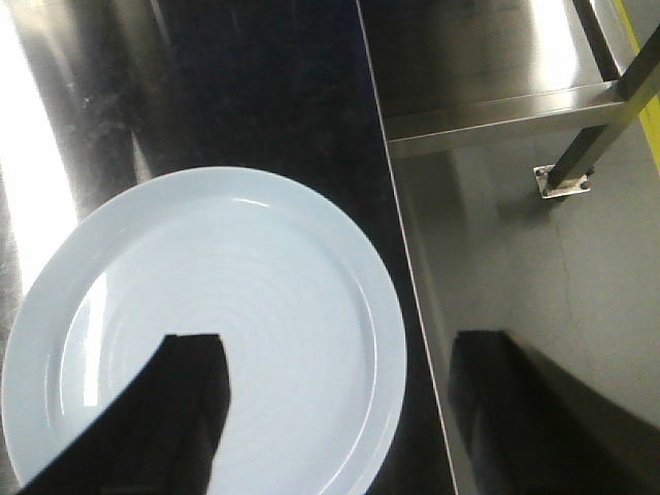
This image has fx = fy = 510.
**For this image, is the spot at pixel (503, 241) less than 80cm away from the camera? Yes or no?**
no

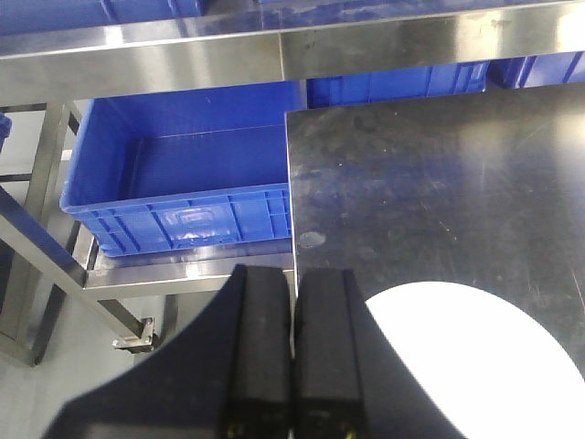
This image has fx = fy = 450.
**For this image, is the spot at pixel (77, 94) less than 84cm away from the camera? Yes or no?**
yes

